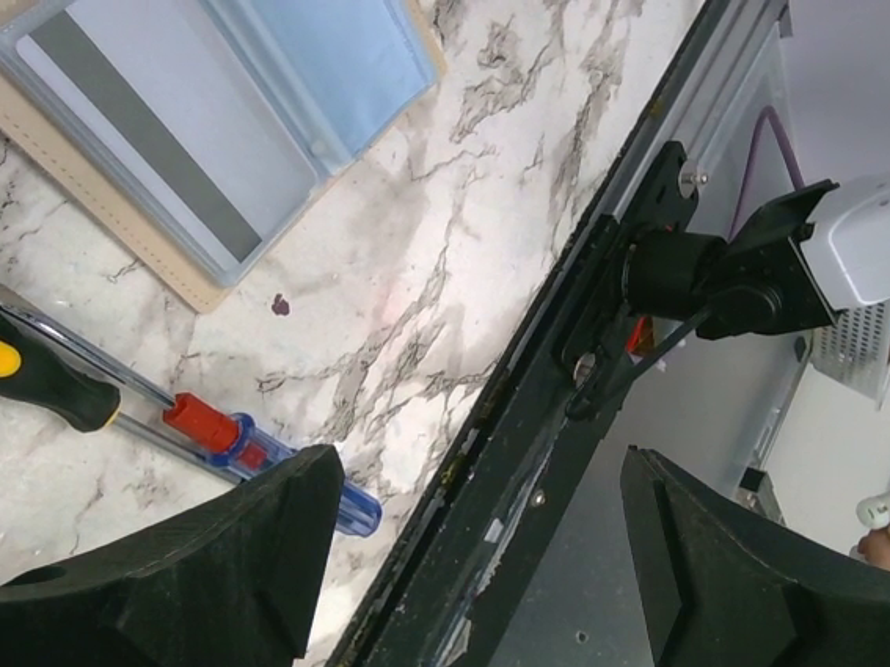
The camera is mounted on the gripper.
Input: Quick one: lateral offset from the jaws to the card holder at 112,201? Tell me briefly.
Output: Approximately 123 millimeters to the left.
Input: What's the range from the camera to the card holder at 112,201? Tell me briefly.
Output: Close to 199 millimeters.
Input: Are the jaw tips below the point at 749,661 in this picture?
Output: No.
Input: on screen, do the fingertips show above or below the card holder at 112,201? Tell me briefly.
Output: The fingertips appear below the card holder at 112,201 in the frame.
